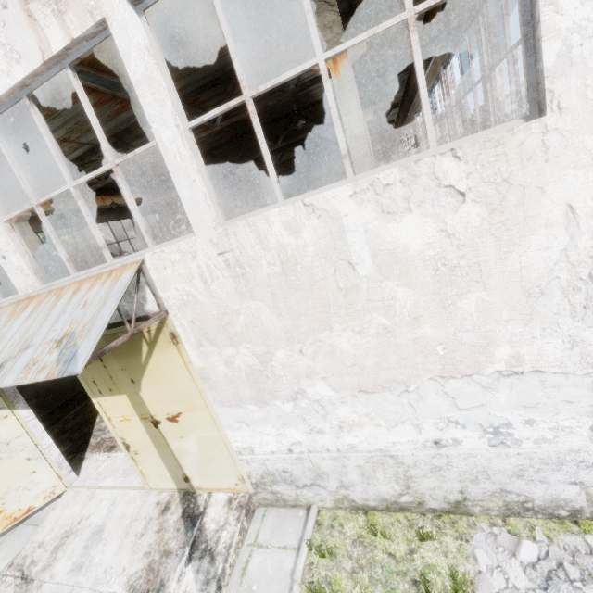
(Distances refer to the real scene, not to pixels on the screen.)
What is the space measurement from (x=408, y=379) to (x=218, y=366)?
9.75ft

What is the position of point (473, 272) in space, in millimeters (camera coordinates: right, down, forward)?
(2049, -273, 3424)

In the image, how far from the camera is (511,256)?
3.27 meters

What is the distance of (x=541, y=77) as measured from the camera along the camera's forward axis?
8.95 feet

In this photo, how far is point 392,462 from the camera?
4.74m

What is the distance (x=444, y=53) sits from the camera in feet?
29.2

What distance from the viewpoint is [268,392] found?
16.0ft

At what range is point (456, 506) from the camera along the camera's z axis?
4727mm

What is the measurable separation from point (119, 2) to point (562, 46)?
14.9 ft

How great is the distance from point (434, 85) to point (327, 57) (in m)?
11.3

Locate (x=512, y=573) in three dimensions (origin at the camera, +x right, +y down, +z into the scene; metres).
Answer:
(2.84, 3.64, 3.90)

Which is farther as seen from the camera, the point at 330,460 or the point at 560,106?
the point at 330,460

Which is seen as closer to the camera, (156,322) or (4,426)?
(156,322)

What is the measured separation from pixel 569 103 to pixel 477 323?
2304mm

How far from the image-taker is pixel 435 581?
4.12 meters

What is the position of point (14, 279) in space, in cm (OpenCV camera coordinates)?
(-518, -31, 545)

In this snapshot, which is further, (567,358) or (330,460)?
(330,460)

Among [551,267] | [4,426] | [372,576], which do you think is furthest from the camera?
[4,426]

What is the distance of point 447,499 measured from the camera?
4727mm

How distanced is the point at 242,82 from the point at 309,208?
5.36 ft

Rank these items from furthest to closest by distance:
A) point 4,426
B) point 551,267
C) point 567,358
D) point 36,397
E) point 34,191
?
point 34,191, point 36,397, point 4,426, point 567,358, point 551,267

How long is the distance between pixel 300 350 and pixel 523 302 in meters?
2.83

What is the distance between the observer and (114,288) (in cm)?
419
